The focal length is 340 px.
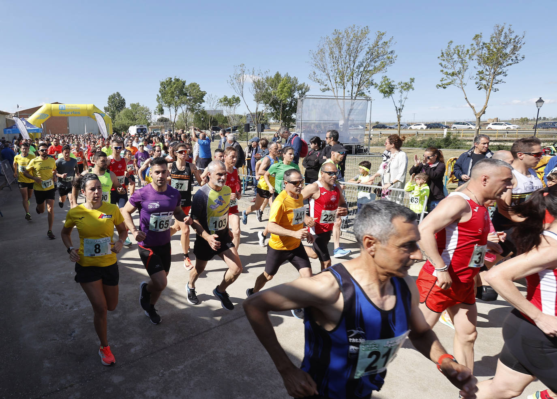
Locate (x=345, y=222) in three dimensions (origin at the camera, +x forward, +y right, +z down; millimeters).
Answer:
(8023, 1561, 531)

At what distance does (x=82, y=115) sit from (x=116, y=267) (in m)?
35.4

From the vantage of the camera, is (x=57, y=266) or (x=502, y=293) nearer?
(x=502, y=293)

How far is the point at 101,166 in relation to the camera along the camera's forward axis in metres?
5.96

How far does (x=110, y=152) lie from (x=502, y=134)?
35876 mm

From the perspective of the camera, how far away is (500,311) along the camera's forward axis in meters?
4.65

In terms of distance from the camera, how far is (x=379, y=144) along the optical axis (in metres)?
32.6

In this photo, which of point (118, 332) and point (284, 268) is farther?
point (284, 268)

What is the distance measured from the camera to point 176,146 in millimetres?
7574

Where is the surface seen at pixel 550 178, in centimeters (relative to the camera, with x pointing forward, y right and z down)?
(460, 365, -28)

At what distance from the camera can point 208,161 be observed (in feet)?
37.8

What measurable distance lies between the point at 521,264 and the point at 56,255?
716 cm

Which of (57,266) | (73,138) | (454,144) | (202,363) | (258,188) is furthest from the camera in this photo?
(73,138)

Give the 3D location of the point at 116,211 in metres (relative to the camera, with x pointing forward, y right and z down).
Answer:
(3.82, -1.80, 0.14)

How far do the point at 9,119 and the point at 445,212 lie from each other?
53.8 metres

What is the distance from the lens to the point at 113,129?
230 ft

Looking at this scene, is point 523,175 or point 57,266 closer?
point 523,175

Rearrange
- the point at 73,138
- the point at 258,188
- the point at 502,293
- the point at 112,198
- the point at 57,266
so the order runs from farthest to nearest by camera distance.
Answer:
the point at 73,138 → the point at 258,188 → the point at 112,198 → the point at 57,266 → the point at 502,293

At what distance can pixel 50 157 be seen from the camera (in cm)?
819

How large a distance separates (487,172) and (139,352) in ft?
12.6

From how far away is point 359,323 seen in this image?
5.38 ft

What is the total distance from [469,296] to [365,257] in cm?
185

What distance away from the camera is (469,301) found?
9.90ft
